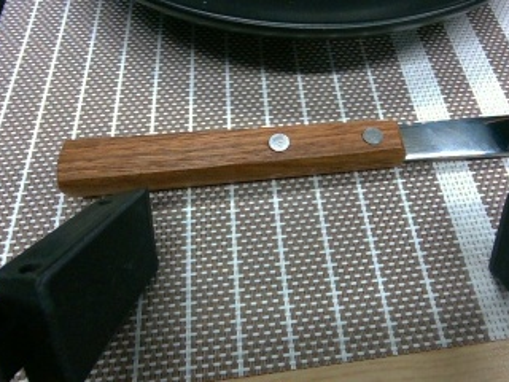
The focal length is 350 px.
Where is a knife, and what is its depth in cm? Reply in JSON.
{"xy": [107, 164], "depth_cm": 9.3}
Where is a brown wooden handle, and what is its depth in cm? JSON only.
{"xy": [185, 159], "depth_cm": 9.5}
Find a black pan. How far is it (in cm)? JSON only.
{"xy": [277, 18], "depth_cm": 10.8}
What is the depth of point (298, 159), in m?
0.098
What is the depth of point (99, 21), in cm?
13.6
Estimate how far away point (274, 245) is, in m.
0.097
